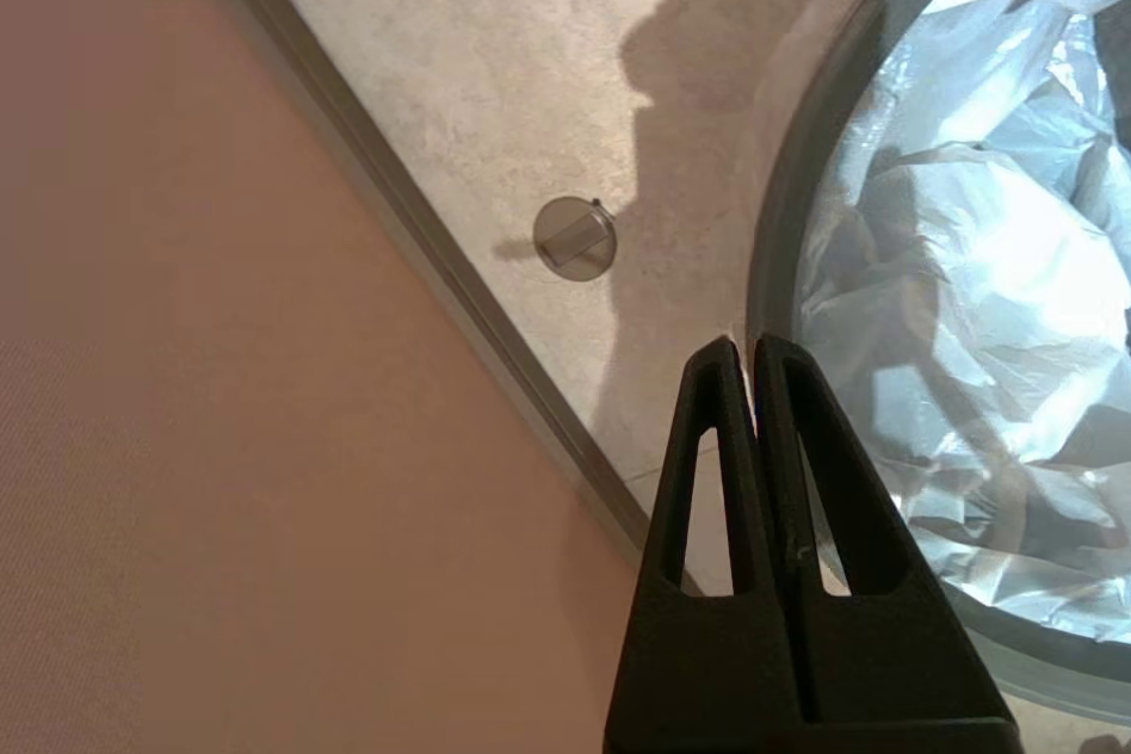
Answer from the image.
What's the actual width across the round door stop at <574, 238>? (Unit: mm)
I'd say 62 millimetres.
